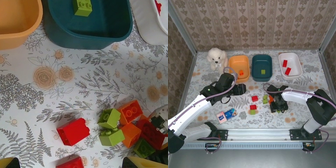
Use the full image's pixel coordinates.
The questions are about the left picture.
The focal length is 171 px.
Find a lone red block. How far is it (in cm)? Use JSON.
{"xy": [73, 131], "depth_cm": 26.8}
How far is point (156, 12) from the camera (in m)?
0.348
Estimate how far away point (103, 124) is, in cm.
30.8
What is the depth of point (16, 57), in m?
0.285
